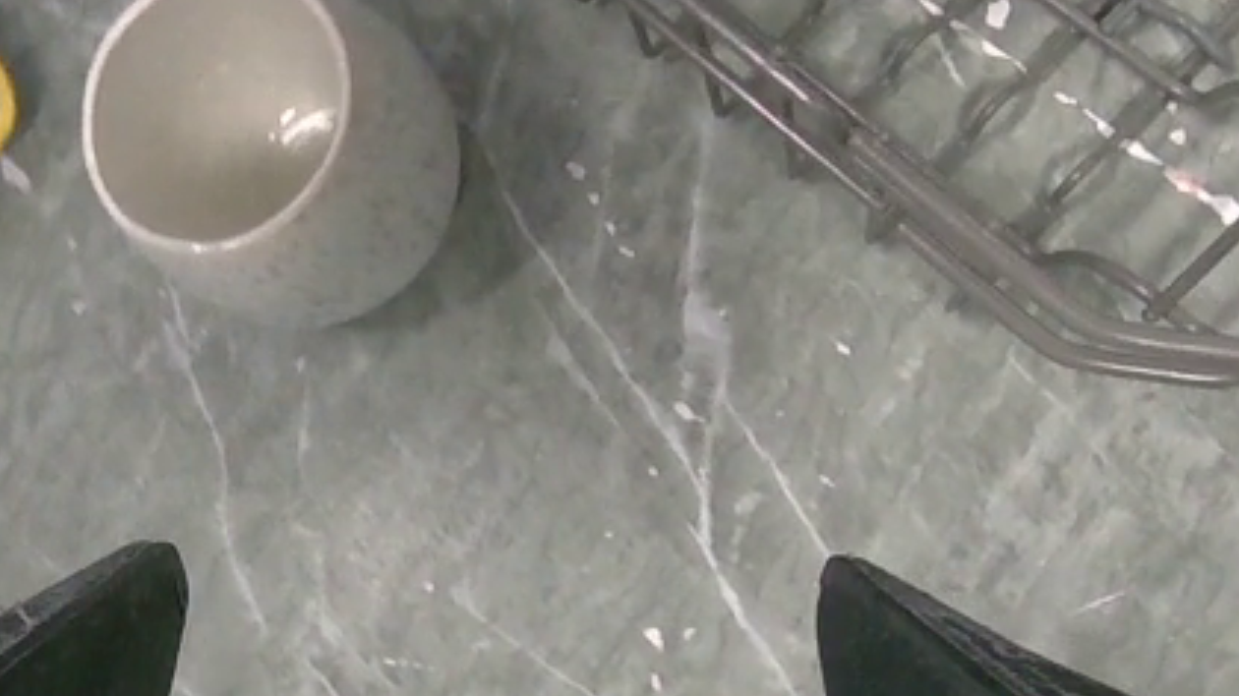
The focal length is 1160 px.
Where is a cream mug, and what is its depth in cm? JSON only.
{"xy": [269, 134], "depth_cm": 37.8}
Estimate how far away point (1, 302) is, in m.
0.412
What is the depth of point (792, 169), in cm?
34.1
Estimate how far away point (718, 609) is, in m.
0.338
